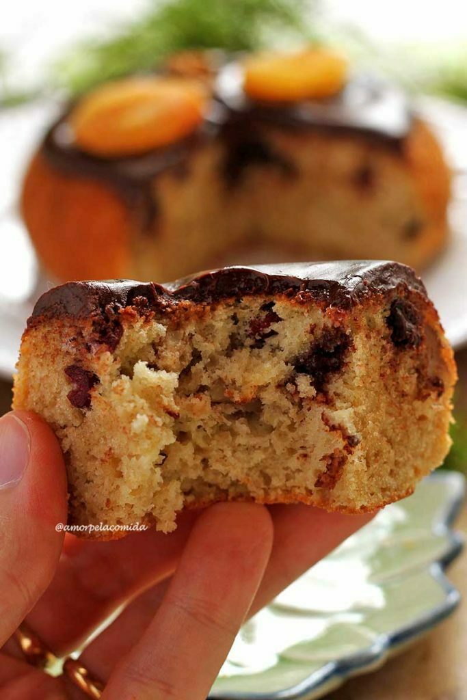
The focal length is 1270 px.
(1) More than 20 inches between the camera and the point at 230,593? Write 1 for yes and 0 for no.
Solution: 0
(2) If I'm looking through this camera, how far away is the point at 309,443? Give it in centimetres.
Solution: 24.9
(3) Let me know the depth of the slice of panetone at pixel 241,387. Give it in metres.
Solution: 0.249
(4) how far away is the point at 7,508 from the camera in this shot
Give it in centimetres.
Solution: 23.5
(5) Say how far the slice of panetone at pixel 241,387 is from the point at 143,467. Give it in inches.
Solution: 1.0
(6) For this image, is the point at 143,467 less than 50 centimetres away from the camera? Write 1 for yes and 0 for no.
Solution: 1
